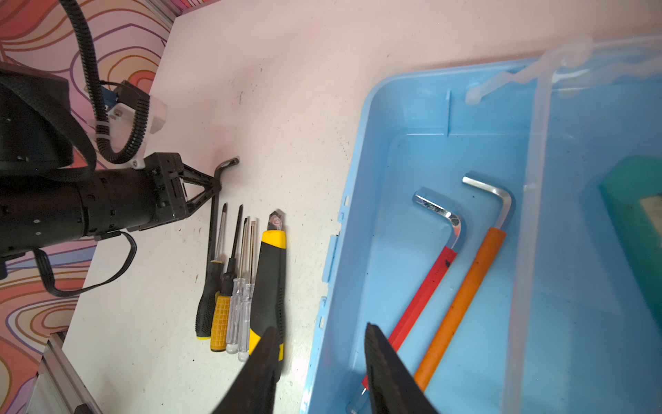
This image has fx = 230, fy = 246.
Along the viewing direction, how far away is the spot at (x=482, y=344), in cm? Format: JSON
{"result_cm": 17.1}
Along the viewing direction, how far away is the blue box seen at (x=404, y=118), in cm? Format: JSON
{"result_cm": 20.4}
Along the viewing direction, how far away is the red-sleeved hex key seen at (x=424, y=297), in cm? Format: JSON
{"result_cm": 18.8}
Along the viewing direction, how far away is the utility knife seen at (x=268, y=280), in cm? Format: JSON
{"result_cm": 25.3}
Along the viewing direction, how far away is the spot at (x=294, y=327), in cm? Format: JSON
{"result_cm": 24.3}
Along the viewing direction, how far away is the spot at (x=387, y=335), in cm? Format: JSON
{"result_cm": 19.9}
